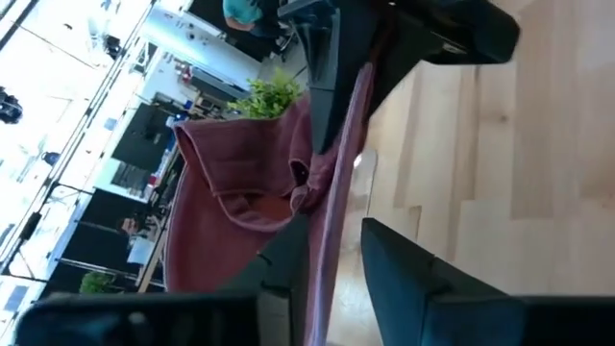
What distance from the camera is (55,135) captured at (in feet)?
11.081

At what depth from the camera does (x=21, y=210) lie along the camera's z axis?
3.185 m

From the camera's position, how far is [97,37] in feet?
11.579

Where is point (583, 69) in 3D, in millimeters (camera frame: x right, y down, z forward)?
(205, -80, 231)

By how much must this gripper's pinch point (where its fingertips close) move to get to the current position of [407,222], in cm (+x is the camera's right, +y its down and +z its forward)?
(9.1, 2.9, 21.3)

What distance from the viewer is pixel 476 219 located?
25.8 cm

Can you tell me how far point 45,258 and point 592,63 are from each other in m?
4.354

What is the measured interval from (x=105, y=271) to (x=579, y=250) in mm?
4131

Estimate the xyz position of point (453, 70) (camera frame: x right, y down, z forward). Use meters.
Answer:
(0.164, -0.121, 0.355)

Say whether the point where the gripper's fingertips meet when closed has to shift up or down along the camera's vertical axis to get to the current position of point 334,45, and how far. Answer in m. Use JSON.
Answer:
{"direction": "up", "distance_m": 0.078}

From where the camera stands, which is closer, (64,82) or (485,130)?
(485,130)

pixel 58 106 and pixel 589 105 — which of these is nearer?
pixel 589 105

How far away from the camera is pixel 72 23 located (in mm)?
3286

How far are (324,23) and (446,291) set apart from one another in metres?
0.136

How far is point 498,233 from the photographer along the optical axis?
0.780 feet

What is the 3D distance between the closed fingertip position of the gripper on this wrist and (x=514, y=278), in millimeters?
178

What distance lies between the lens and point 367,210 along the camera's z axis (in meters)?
0.388

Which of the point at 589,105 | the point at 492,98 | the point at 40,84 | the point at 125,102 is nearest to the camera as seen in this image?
the point at 589,105

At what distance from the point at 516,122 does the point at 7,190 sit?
4.351 metres

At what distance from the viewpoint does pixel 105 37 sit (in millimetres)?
3614

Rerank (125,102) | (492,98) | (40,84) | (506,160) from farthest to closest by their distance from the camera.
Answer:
(125,102) → (40,84) → (492,98) → (506,160)

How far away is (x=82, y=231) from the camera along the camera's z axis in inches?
131.99

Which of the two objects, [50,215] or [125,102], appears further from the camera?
[125,102]

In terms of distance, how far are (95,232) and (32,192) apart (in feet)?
2.409

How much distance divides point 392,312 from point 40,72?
14.441 ft

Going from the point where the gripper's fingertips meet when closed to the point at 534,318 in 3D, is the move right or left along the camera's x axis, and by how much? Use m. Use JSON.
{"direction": "right", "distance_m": 0.017}

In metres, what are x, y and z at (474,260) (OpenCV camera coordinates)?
(0.130, 0.067, 0.246)
